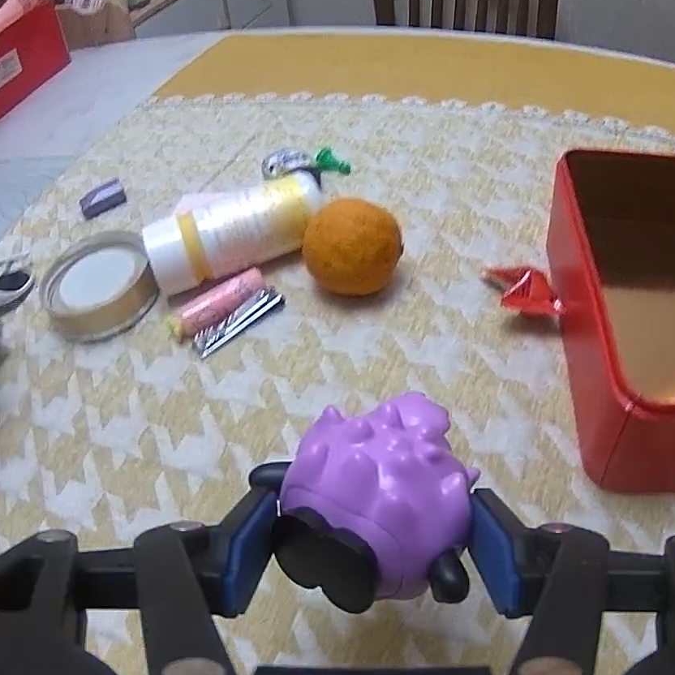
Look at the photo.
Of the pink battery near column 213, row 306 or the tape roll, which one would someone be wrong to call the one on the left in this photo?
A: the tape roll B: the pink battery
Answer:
B
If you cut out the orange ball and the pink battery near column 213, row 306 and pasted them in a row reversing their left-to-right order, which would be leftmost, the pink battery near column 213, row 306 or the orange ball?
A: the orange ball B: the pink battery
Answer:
A
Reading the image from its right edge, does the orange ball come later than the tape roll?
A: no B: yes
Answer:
A
